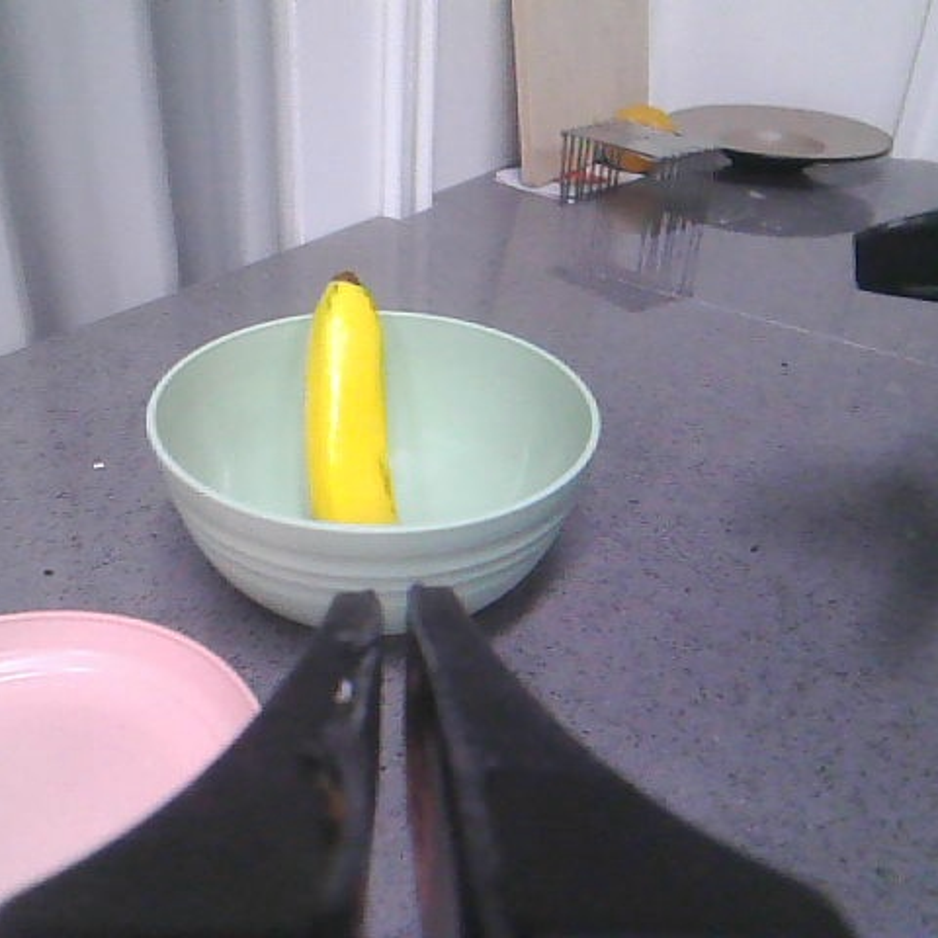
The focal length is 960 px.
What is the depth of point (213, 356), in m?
0.46
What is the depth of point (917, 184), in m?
1.05
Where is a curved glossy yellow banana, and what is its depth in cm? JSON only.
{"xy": [344, 395], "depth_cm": 45.5}
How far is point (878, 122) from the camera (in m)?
1.09
